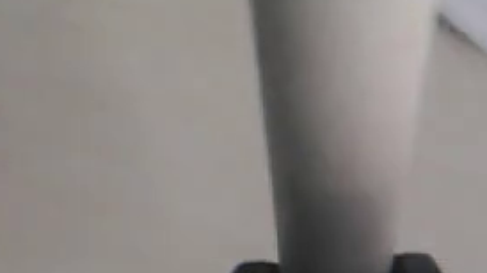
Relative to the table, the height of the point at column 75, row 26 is zero centimetres.
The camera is twenty-eight centimetres above the table.
